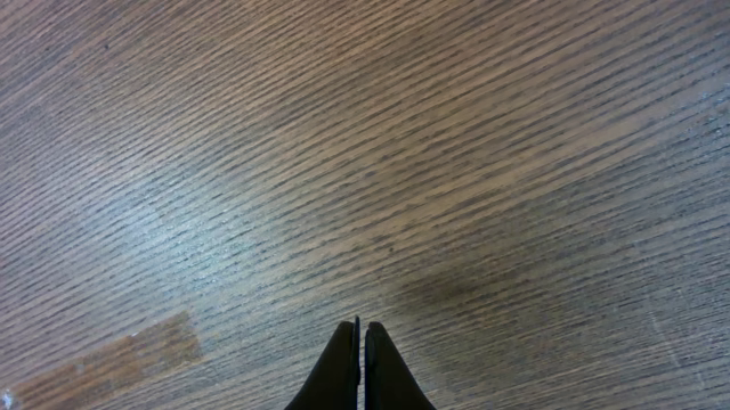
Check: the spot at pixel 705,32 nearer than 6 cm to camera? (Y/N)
N
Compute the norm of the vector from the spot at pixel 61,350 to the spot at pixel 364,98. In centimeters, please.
14.5 cm
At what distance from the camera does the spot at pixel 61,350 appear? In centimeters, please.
13.7 cm
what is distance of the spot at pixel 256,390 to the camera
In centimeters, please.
12.4 cm
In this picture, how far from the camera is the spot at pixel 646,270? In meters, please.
0.102 m
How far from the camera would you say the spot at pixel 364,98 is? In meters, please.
0.114 m
